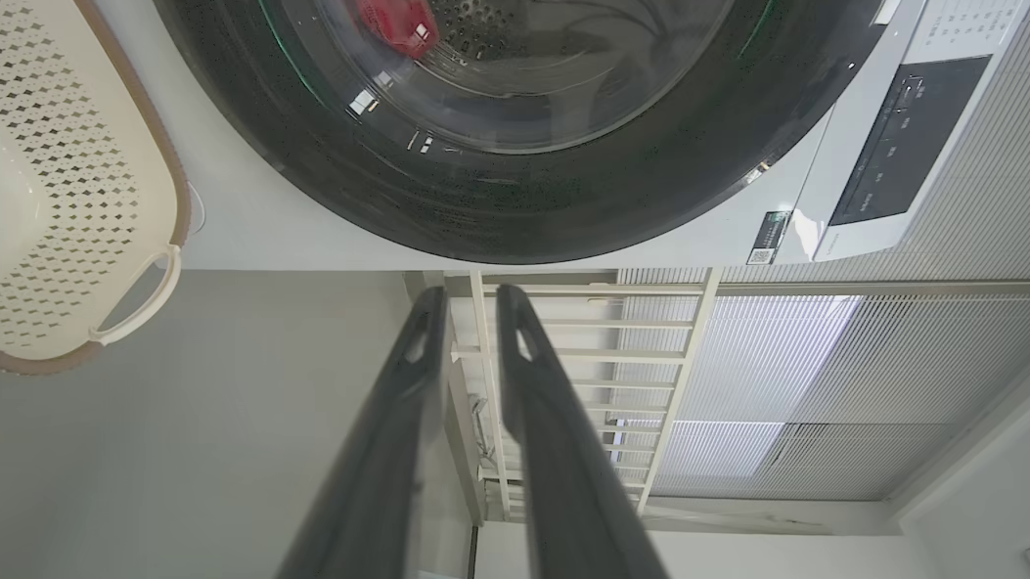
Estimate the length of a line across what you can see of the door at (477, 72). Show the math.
Actual span ≈ 46.3 cm
Edges: (194, 72), (859, 72)
Span in pixels = 859 − 194 = 665 px
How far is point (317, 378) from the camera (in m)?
1.031
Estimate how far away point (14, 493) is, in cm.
41.4
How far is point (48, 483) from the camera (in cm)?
44.7
